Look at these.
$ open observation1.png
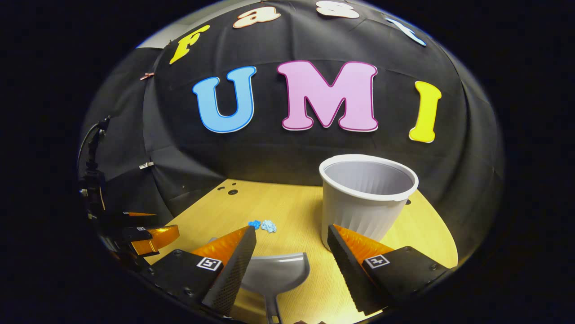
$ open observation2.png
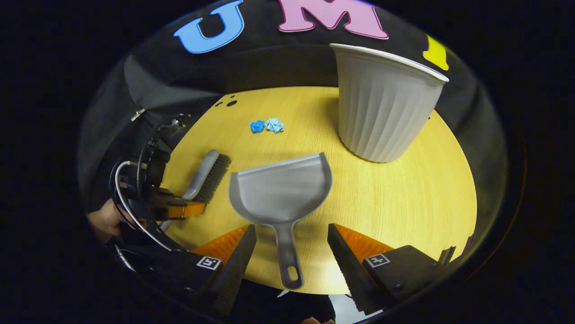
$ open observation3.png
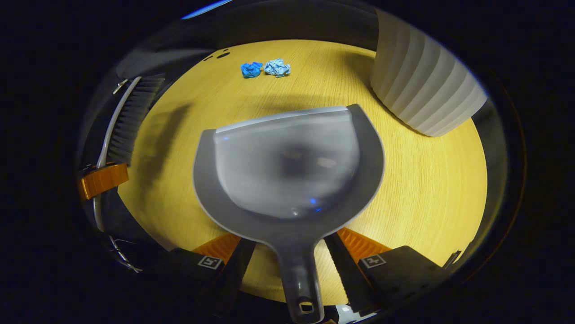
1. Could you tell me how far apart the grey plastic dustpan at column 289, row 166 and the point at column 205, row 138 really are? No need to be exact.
approximately 5 inches
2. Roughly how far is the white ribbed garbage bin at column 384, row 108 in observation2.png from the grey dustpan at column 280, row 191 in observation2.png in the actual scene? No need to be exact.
approximately 10 inches
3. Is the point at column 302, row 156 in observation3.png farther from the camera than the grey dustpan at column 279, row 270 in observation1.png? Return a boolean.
false
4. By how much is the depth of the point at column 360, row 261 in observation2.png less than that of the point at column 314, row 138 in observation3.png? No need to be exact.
4 inches
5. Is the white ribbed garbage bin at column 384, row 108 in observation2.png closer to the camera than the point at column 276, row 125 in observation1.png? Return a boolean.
true
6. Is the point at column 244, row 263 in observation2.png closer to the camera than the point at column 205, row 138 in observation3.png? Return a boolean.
true
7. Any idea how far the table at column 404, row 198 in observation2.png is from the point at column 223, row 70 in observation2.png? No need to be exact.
approximately 32 inches
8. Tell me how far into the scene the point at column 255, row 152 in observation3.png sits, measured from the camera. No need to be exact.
approximately 7 inches
